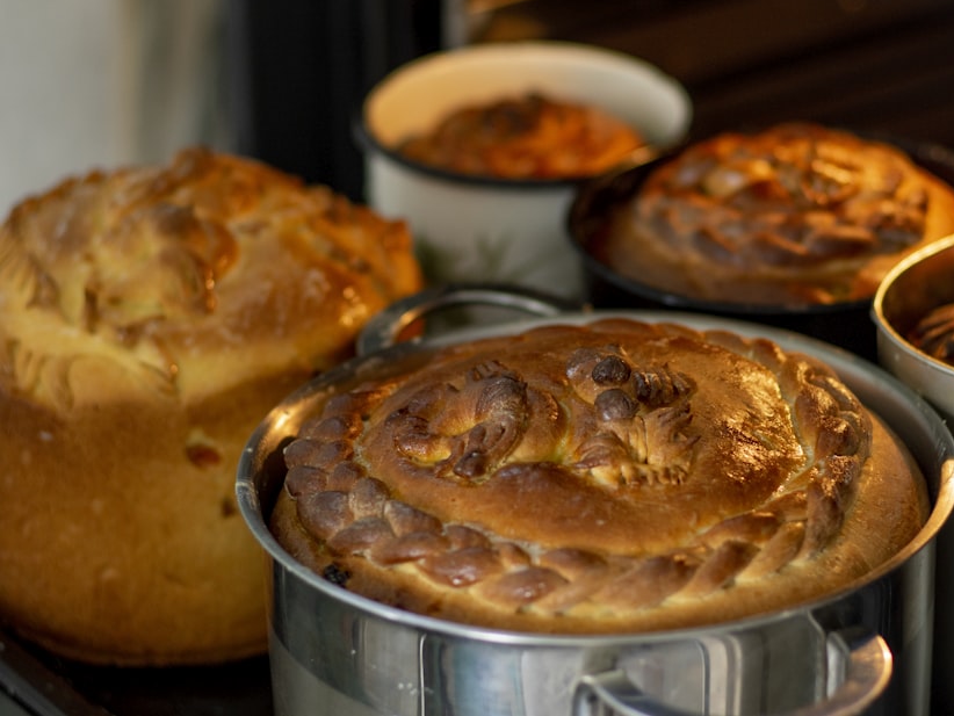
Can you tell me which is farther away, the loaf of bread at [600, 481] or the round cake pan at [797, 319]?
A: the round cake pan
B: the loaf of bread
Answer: A
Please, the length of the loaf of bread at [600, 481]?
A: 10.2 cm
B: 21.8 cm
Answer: B
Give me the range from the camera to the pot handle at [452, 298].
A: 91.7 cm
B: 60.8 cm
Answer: A
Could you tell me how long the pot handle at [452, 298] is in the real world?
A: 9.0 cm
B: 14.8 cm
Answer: A
